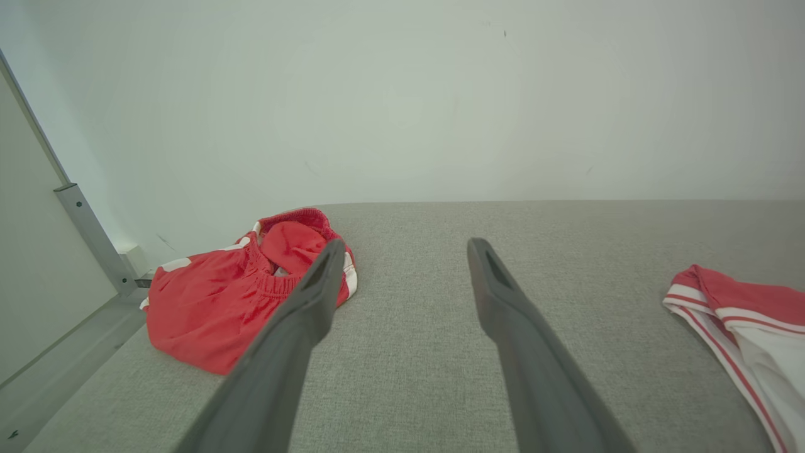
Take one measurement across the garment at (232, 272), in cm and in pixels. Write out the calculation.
Real span ≈ 18.4 cm
Edges: (166, 352), (281, 214)
Span in the image = √((281 − 166)² + (352 − 214)²) = 180 px
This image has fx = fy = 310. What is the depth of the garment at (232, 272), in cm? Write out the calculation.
Distance = focal length × real span ÷ span in the image = 310 × 18.4 ÷ 180 = 31.7 cm
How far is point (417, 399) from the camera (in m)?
0.211
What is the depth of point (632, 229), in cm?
35.9
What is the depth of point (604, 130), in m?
0.559
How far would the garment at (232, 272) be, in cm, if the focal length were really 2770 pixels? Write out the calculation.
Distance = focal length × real span ÷ span in the image = 2770 × 18.4 ÷ 180 = 283.2 cm
